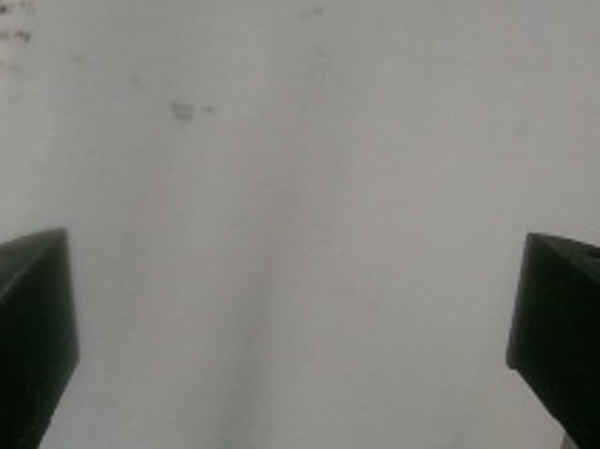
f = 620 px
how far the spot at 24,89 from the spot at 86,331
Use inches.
3.7 inches

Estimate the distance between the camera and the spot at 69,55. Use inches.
8.7 inches

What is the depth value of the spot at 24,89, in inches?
8.7 inches

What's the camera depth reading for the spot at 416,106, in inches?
9.1 inches

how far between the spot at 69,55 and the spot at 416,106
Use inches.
5.0 inches

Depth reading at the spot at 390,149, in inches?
9.1 inches

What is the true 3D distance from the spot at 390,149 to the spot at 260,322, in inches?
3.1 inches

